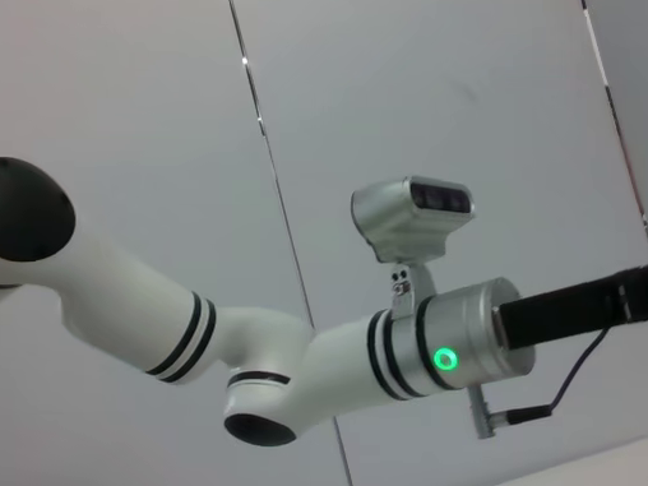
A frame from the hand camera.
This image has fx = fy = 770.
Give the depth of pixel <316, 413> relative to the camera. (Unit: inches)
Pixel <316, 413> sits about 19.7in away.
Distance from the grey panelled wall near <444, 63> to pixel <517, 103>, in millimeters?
That's roughly 97mm.
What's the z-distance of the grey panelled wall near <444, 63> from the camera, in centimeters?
Maybe 88.8cm.
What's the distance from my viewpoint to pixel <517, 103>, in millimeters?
I'd say 892mm.
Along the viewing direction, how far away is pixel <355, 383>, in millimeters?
Around 481mm.
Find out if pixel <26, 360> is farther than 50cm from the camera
yep
